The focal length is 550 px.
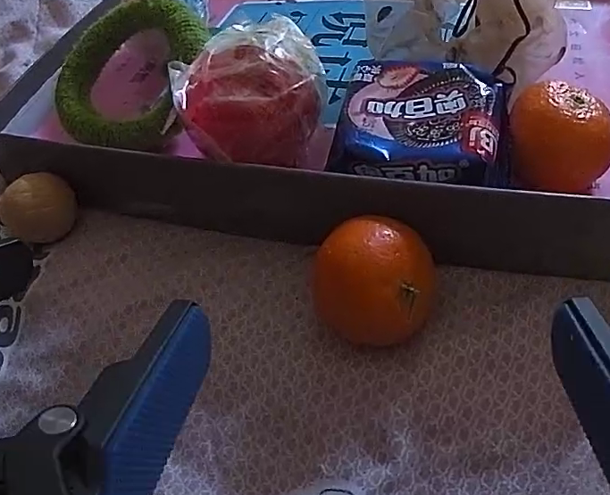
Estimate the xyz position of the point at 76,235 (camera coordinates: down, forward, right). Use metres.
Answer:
(-0.002, 0.216, -0.096)

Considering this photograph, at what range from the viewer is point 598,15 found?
9.68 inches

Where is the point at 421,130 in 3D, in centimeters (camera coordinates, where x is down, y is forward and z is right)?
(-3.8, 17.4, 3.8)

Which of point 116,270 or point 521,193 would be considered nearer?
point 521,193

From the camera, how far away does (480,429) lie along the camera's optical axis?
14.3 cm

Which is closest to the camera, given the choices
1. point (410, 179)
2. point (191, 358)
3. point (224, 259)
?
point (191, 358)

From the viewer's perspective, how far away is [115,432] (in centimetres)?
7.9

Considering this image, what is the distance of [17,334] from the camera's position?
0.19 m

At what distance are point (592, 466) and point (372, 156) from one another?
115 mm

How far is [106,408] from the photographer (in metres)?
0.08

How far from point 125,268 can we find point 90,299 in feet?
0.06

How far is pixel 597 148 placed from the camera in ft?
0.52

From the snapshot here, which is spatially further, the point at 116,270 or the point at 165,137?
the point at 165,137

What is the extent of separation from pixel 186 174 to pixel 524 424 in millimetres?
133

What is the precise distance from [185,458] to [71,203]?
11.6 centimetres

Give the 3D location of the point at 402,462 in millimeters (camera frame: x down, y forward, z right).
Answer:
(61, 144, 25)

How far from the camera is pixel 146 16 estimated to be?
0.740 feet

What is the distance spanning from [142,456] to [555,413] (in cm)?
11.1

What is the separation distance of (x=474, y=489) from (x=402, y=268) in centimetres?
6.6

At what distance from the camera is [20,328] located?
19.4 cm

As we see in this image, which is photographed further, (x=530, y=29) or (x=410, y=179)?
(x=530, y=29)

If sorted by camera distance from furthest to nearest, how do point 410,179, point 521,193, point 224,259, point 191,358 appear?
point 224,259 > point 410,179 > point 521,193 > point 191,358

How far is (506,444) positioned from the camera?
13.9 centimetres
